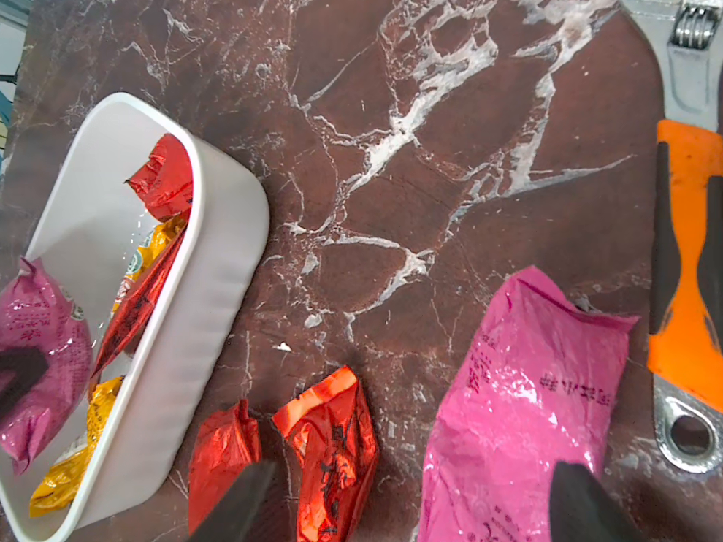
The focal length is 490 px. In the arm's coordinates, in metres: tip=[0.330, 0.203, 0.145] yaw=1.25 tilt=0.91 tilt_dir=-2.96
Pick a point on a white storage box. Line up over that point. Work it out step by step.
White storage box: pixel (94, 223)
Spot straight below the gripper: (552, 436)
Offset right in the image ≈ -0.339 m
Offset up in the image ≈ 0.115 m
Image right, in the arm's axes = (cos(yaw), sin(yaw)) = (cos(1.25), sin(1.25)) = (0.315, 0.949)
Image up, in the arm's axes = (-sin(yaw), cos(yaw)) = (-0.949, 0.315)
Move = offset right × image right + offset up × image up = -0.339 × (0.315, 0.949) + 0.115 × (-0.949, 0.315) = (-0.216, -0.285) m
New position = tip + move = (0.330, 0.203) + (-0.216, -0.285) = (0.114, -0.082) m
Distance to move = √((-0.216)² + (-0.285)²) = 0.358 m
Lined up before moving (within 0.02 m)? 0.358 ≥ 0.02, so no
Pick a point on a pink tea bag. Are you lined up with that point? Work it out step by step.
Pink tea bag: pixel (527, 403)
Spot straight below the gripper: (552, 436)
Offset right in the image ≈ -0.006 m
Offset up in the image ≈ 0.009 m
Image right, in the arm's axes = (cos(yaw), sin(yaw)) = (cos(1.25), sin(1.25)) = (0.315, 0.949)
Image up, in the arm's axes = (-sin(yaw), cos(yaw)) = (-0.949, 0.315)
Move = offset right × image right + offset up × image up = -0.006 × (0.315, 0.949) + 0.009 × (-0.949, 0.315) = (-0.010, -0.003) m
New position = tip + move = (0.330, 0.203) + (-0.010, -0.003) = (0.320, 0.200) m
Distance to move = √((-0.010)² + (-0.003)²) = 0.010 m
Lined up (within 0.02 m)? 0.010 < 0.02, so yes
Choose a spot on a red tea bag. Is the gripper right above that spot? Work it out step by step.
Red tea bag: pixel (323, 421)
Spot straight below the gripper: (552, 436)
Offset right in the image ≈ -0.123 m
Offset up in the image ≈ -0.004 m
Image right, in the arm's axes = (cos(yaw), sin(yaw)) = (cos(1.25), sin(1.25)) = (0.315, 0.949)
Image up, in the arm's axes = (-sin(yaw), cos(yaw)) = (-0.949, 0.315)
Move = offset right × image right + offset up × image up = -0.123 × (0.315, 0.949) + (-0.004) × (-0.949, 0.315) = (-0.035, -0.118) m
New position = tip + move = (0.330, 0.203) + (-0.035, -0.118) = (0.295, 0.085) m
Distance to move = √((-0.035)² + (-0.118)²) = 0.123 m
Lined up (within 0.02 m)? 0.123 ≥ 0.02, so no
